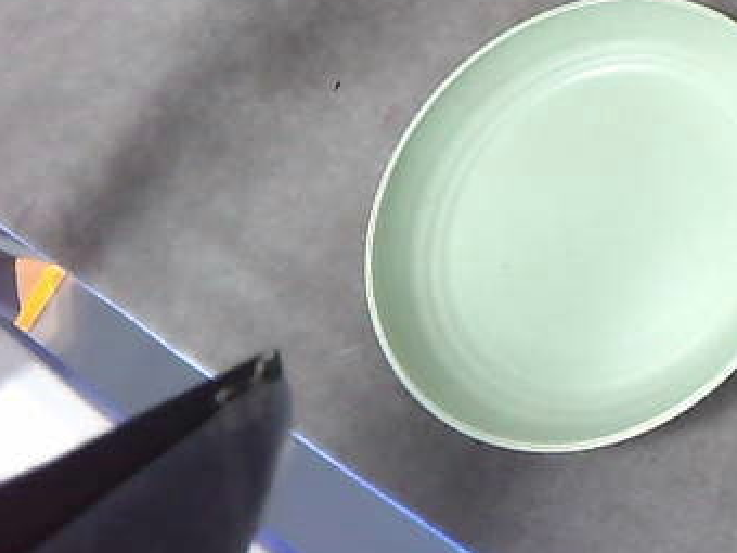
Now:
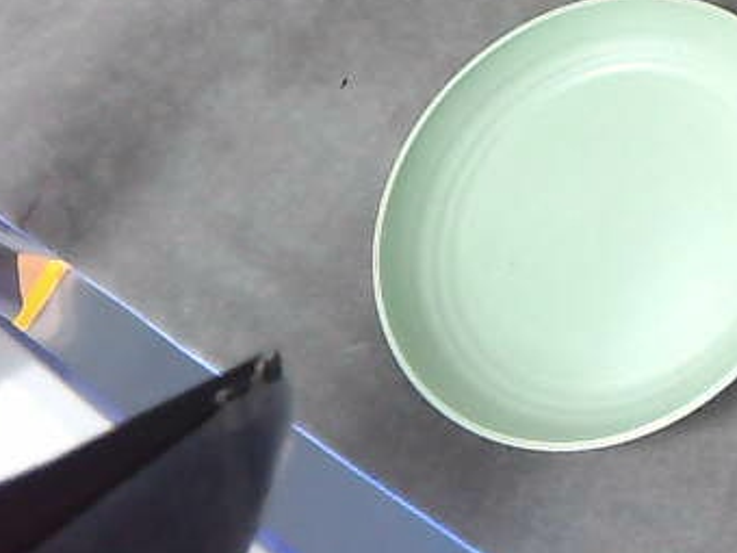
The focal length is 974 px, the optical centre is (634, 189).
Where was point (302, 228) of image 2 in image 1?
[296, 231]
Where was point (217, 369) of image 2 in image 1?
[211, 373]
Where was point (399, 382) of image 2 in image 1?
[393, 384]
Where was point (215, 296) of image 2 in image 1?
[210, 298]
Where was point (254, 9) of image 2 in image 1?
[248, 12]
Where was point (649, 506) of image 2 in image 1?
[641, 506]
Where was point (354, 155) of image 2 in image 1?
[348, 157]
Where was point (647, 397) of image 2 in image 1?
[638, 398]
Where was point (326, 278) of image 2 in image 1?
[320, 280]
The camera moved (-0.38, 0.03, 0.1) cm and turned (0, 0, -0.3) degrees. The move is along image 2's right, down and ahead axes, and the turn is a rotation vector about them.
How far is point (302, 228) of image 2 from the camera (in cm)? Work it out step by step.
In image 1: (296, 231)
Lens distortion: small
Corrected for the turn = (296, 231) rotated by (0, 0, 0.3) degrees = (296, 229)
Shift in x = 296 - 302 = -6 px, too small to triangulate
Estimated depth: about 47.9 cm
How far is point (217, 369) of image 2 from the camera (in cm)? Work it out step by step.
In image 1: (211, 373)
Lens distortion: small
Corrected for the turn = (211, 373) rotated by (0, 0, 0.3) degrees = (210, 371)
Shift in x = 210 - 217 = -7 px, too small to triangulate
Estimated depth: about 46.3 cm
